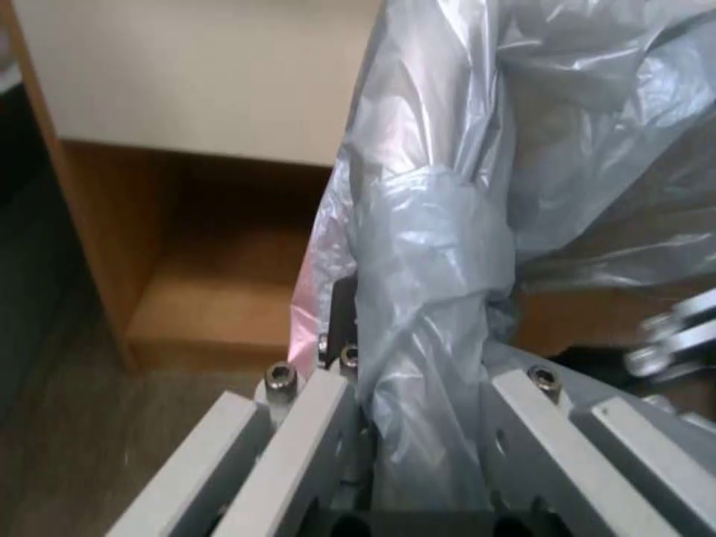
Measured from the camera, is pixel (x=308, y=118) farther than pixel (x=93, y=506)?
no
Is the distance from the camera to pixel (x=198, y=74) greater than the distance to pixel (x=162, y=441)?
no
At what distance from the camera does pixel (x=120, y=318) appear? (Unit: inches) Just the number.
18.8
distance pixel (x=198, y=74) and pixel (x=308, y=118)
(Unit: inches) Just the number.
3.6
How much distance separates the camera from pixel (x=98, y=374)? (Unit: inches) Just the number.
20.7
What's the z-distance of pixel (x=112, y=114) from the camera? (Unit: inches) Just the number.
12.2
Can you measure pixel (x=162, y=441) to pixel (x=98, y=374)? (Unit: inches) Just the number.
5.2
